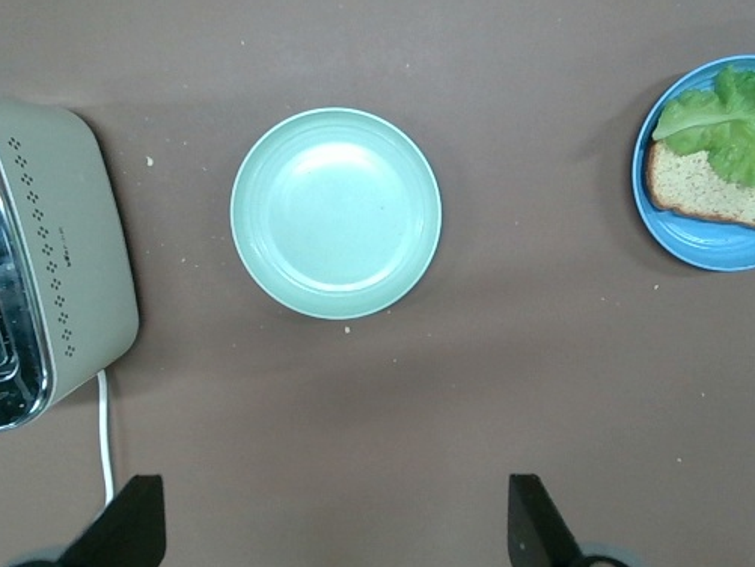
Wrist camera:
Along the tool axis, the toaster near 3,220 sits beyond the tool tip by 9 in.
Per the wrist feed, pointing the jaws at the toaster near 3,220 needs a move up.
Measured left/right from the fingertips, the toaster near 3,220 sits 10 in left.
